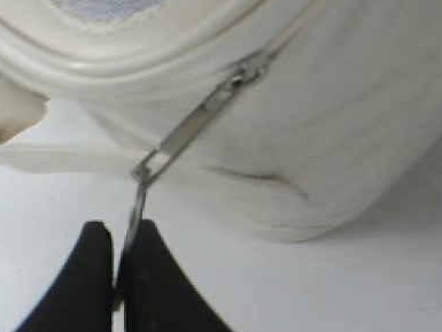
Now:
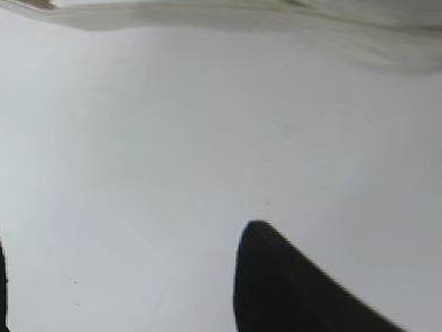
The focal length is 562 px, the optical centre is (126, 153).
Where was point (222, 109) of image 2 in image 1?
[123, 204]
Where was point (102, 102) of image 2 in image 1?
[28, 189]
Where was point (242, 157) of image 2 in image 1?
hidden
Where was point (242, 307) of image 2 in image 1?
on the gripper
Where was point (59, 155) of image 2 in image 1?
out of view
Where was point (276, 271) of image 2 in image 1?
on the gripper
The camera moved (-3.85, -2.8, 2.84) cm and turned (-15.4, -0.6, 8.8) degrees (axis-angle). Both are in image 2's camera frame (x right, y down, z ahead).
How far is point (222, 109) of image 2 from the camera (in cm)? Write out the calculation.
In image 1: (123, 204)
Lens distortion: small
With the camera's turn undone = (123, 204) rotated by (15.4, 0.6, -8.8) degrees = (125, 52)
Shift in x = 125 - 222 = -97 px
Pixels from centre = 125 - 126 = -1 px
Depth = (focal length · move right - pixels from centre · move ahead) / shift = (562 · (-3.85) - (-1) · 2.84) / (-97) = (-2163.7 - (-2.84)) / (-97) = -2160.86 / (-97) = 22.3 cm
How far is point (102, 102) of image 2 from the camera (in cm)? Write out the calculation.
In image 1: (28, 189)
Lens distortion: small
With the camera's turn undone = (28, 189) rotated by (15.4, 0.6, -8.8) degrees = (28, 51)
Shift in x = 28 - 102 = -74 px
Pixels from centre = 28 - 126 = -98 px
Depth = (focal length · move right - pixels from centre · move ahead) / shift = (562 · (-3.85) - (-98) · 2.84) / (-74) = (-2163.7 - (-278.32)) / (-74) = -1885.38 / (-74) = 25.5 cm
